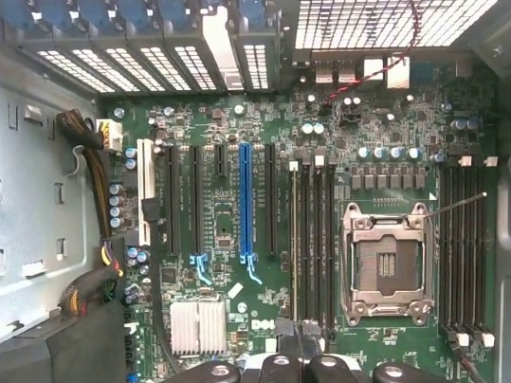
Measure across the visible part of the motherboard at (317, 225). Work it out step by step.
Actual span ≈ 32.4 cm
Edge pixels: (112, 228), (494, 224)
Span in pixels = √((494 - 112)² + (228 - 224)²) = 382 px
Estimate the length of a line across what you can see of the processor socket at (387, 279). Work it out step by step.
Actual span ≈ 8.5 cm
Edge pixels: (387, 214), (387, 316)
Span in pixels = 316 - 214 = 102 px
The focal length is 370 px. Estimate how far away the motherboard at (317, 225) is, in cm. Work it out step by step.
Distance = focal length · actual span / span in pixels = 370 · 32.4 / 382 = 31.4 cm
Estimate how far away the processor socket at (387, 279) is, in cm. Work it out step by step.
Distance = focal length · actual span / span in pixels = 370 · 8.5 / 102 = 30.8 cm
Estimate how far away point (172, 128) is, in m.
0.315
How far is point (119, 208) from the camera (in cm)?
31.5
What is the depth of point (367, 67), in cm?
28.2
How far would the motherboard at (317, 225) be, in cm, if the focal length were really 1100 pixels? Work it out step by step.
Distance = focal length · actual span / span in pixels = 1100 · 32.4 / 382 = 93.3 cm
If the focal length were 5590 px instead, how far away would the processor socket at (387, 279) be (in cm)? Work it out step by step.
Distance = focal length · actual span / span in pixels = 5590 · 8.5 / 102 = 465.8 cm
